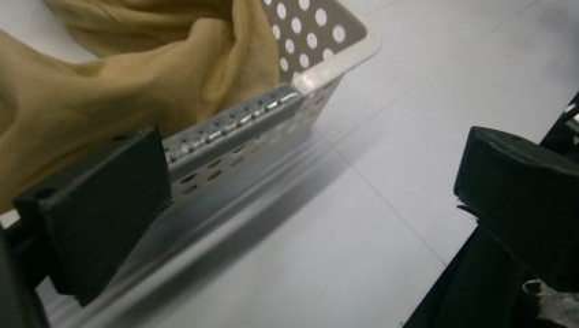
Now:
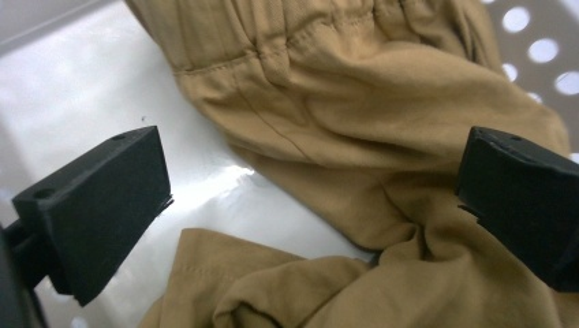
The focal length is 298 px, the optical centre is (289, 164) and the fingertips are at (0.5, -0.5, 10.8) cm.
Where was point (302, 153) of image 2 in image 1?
[109, 16]
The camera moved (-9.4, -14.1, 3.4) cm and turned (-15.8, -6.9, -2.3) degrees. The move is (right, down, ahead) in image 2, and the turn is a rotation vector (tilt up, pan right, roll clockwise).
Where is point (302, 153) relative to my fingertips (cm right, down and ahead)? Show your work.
Same point in image 1: (109, 16)
Lens distortion: small
Corrected for the turn = (109, 16) rotated by (15.8, 6.9, 2.3) degrees = (133, -98)
Shift in y = -98 - 153 = -251 px
Pixels from centre = -98 - 164 = -262 px
Depth = (focal length × move down - pixels from centre × move ahead) / shift = (298 × (-14.1) - (-262) × 3.4) / (-251) = (-4201.8 - (-890.8)) / (-251) = -3311 / (-251) = 13.2 cm
Right of the camera = (x - centre x) × depth / focal length = (302 - 289) × 13.2 / 298 = 0.6 cm
Down from the camera = (y - centre y) × depth / focal length = (153 - 164) × 13.2 / 298 = -0.5 cm
From the fingertips = (right, down, depth) - fingertips = (0.6, -0.5, 13.2) - (0.5, -0.5, 10.8) = (0.1, 0.0, 2.4) cm
Between the fingers? no
